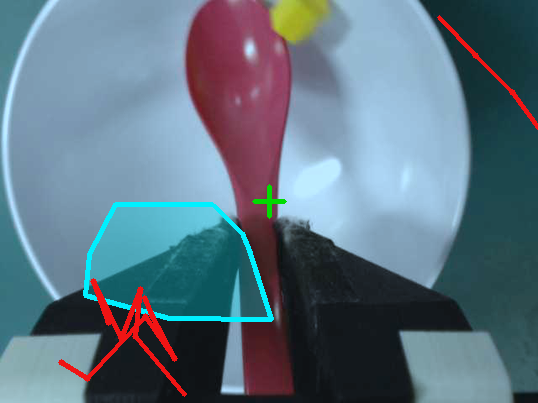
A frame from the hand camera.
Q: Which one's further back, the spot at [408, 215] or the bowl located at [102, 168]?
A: bowl located at [102, 168]
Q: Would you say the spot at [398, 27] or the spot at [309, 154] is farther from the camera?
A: spot at [309, 154]
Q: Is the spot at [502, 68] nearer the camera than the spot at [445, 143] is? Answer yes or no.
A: no
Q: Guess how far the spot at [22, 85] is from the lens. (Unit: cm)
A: 18.3
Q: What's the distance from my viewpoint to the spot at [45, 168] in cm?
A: 20.0
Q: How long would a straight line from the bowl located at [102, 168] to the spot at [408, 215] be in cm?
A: 11.8
